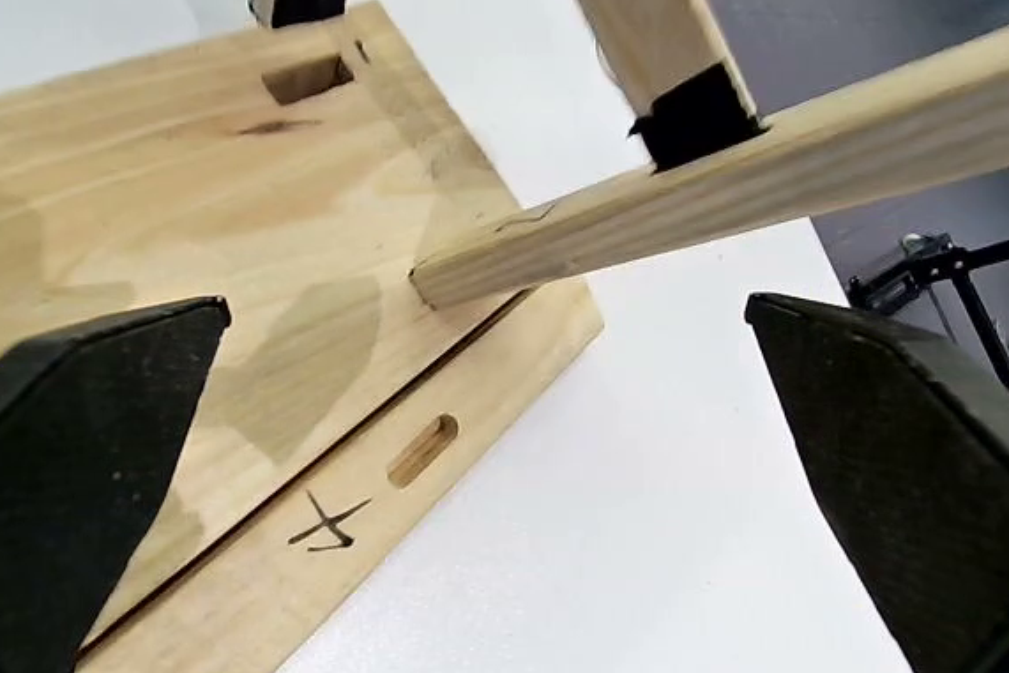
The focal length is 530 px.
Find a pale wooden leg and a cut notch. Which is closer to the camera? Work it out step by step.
Pale wooden leg: at (937, 120), depth: about 9.6 cm
Cut notch: at (301, 82), depth: about 21.0 cm
Compare the depths: 9.6 < 21.0
Answer: pale wooden leg
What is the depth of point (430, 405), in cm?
19.4
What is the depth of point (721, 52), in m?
0.124
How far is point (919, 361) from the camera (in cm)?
6.1
